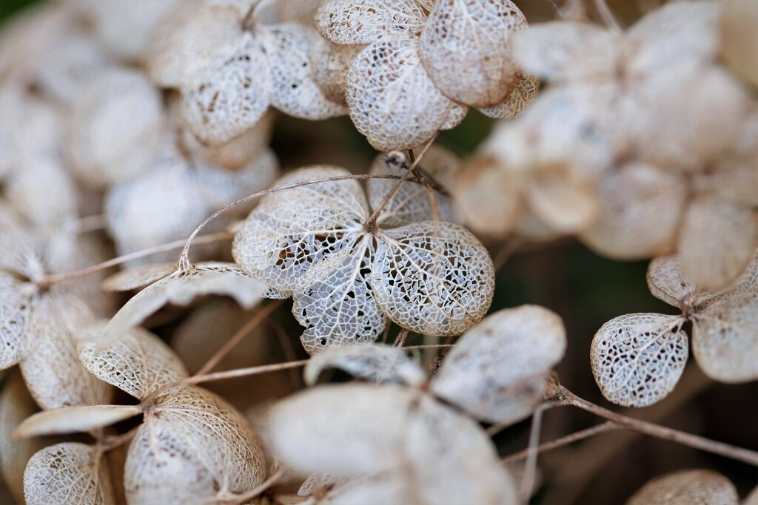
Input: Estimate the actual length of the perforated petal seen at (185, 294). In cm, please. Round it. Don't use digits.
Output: Two centimetres
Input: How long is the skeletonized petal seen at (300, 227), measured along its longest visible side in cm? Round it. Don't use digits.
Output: Two centimetres
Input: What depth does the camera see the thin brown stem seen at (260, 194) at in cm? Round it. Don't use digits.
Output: Fourteen centimetres
